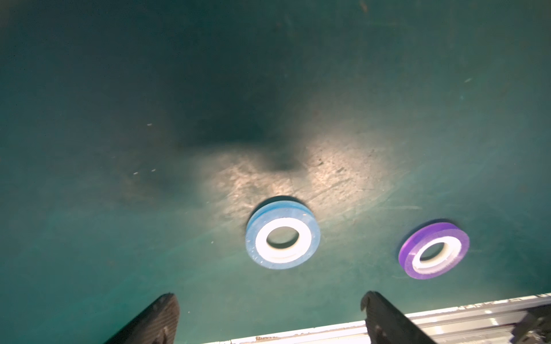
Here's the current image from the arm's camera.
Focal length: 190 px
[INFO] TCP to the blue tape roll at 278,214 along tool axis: 0.05 metres
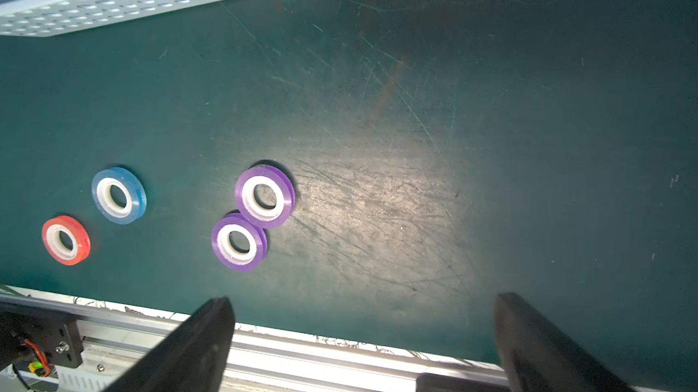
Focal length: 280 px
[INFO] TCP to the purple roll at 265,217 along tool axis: 0.14 metres
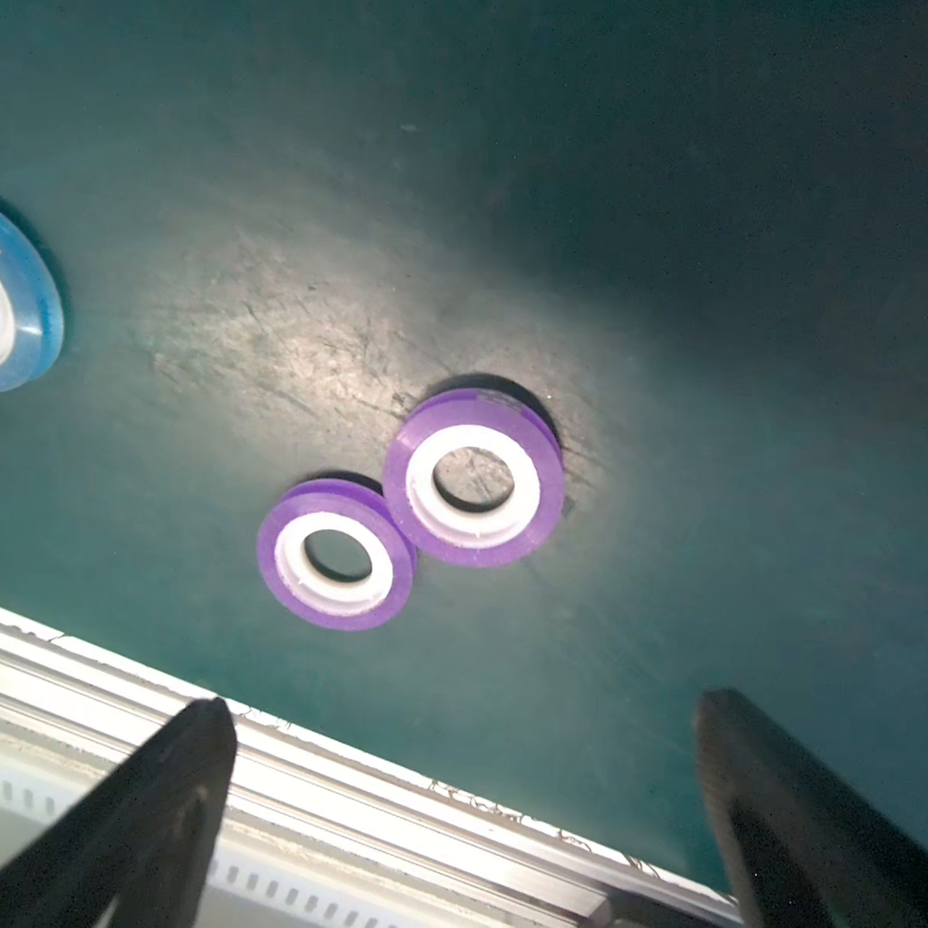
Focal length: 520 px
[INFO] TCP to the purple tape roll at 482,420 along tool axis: 0.07 metres
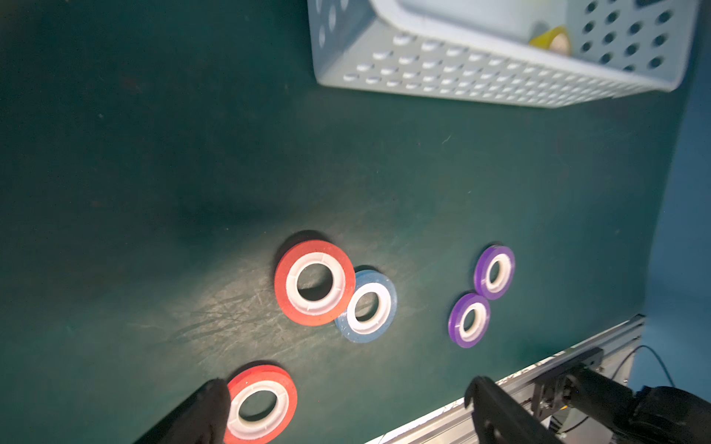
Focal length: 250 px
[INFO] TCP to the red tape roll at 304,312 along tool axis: 0.06 metres
